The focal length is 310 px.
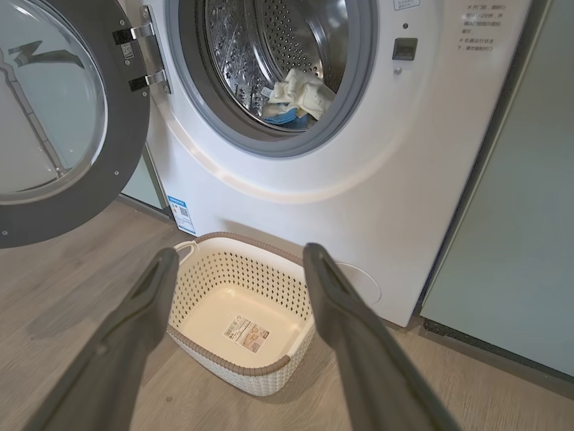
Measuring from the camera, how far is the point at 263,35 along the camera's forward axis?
0.642 metres

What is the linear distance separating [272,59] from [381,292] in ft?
1.703

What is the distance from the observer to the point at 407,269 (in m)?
0.503

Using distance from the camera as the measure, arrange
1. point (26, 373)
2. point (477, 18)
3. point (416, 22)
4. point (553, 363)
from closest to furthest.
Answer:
point (477, 18), point (416, 22), point (553, 363), point (26, 373)

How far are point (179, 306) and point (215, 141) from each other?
34.2cm

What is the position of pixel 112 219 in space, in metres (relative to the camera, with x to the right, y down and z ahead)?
(-0.565, 0.012, 0.925)

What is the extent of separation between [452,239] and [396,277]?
0.121 m

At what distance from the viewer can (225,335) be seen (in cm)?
60.5

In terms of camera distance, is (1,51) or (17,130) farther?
(17,130)

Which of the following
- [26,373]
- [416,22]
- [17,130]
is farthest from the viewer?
[26,373]

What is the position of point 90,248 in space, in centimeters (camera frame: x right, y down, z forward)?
(-57.6, 9.7, 82.5)

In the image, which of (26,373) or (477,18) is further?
(26,373)

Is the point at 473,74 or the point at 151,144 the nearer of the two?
the point at 473,74

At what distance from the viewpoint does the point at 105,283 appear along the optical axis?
0.723 metres

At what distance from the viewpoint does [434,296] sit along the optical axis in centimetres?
51.2

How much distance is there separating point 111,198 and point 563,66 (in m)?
0.620

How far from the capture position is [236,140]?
0.540 m

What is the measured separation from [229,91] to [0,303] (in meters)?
0.790

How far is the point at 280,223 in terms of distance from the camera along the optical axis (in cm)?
58.8

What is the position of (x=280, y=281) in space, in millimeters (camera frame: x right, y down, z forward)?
(-15, 132, 620)

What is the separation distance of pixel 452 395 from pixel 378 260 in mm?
256

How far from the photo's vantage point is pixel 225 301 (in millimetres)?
668

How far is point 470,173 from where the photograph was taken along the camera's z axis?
374 mm
